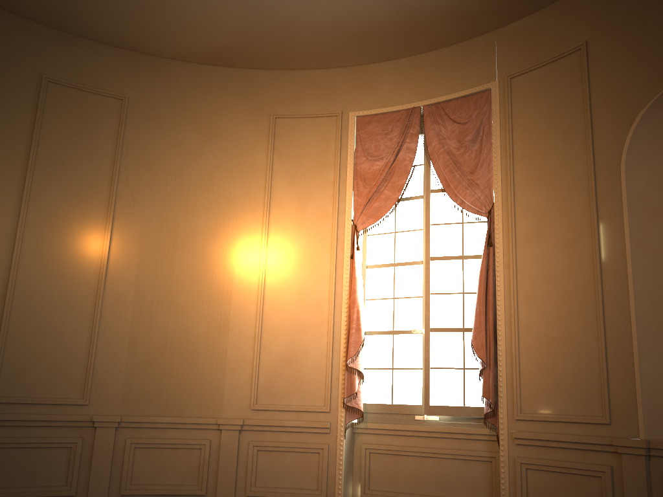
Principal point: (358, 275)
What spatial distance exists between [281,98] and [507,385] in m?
3.44

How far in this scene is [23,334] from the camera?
464 centimetres

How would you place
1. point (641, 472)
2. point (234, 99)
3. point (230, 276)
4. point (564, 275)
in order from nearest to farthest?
point (641, 472), point (564, 275), point (230, 276), point (234, 99)

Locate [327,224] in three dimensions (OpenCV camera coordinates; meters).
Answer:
(-0.28, -0.47, 5.30)

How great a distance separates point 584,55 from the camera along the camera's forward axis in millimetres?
4321

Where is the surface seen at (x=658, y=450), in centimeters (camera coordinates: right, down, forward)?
(181, 106, 345)

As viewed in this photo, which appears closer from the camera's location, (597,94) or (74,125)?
(597,94)

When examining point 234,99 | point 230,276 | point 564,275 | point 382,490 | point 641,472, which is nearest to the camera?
point 641,472

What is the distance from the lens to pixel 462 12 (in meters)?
4.80

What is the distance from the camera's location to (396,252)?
17.3 feet

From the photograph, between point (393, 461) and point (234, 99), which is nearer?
point (393, 461)

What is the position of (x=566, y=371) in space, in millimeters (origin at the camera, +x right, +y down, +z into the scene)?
(1464, 676, 4038)

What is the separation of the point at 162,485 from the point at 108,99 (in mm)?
3473

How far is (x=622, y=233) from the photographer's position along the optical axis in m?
3.88

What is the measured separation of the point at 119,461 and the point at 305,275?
220 centimetres

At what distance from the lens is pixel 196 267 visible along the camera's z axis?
5227 mm

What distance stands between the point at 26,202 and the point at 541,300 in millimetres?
4242

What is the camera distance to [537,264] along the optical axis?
4.34m

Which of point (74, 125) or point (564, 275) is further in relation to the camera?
point (74, 125)

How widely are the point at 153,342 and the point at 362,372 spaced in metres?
1.84

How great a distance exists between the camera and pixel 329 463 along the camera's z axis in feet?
15.8

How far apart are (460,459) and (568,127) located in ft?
8.97

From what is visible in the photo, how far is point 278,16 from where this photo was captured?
16.1 ft
